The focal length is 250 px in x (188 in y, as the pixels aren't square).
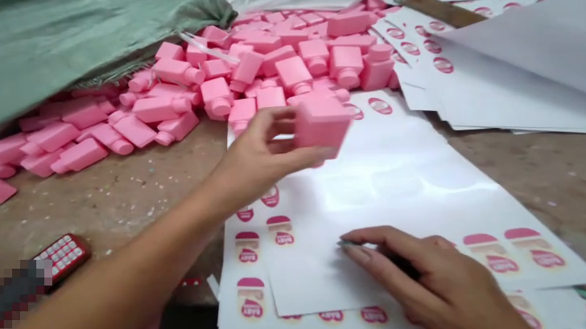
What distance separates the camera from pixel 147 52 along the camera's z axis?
36.6 centimetres

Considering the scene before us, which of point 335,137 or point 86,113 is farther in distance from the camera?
point 86,113

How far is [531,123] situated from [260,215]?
1.199 ft

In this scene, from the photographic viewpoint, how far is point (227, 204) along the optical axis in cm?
19.0

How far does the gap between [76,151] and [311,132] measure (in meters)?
0.398

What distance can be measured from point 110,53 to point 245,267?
0.445 meters

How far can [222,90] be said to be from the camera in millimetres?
353

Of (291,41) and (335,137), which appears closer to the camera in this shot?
(335,137)

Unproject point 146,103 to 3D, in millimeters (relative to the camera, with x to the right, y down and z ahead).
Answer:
(-225, -125, 337)

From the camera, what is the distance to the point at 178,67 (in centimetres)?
33.8

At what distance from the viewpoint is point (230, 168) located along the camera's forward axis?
196 mm

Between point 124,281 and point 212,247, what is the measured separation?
127 mm

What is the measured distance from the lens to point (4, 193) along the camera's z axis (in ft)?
1.023

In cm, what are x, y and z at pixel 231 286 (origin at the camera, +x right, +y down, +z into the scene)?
(-6.2, 15.4, 25.8)

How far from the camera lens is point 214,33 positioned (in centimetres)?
40.9

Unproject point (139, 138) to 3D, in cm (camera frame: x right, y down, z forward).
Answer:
(-24.6, -5.5, 36.0)

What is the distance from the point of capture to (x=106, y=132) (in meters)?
0.358

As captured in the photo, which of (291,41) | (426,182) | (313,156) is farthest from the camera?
(291,41)

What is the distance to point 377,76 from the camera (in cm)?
41.5

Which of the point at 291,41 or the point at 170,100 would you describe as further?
the point at 291,41

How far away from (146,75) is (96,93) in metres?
0.143

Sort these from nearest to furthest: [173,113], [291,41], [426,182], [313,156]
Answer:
[313,156] < [426,182] < [173,113] < [291,41]

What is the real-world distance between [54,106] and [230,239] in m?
0.461
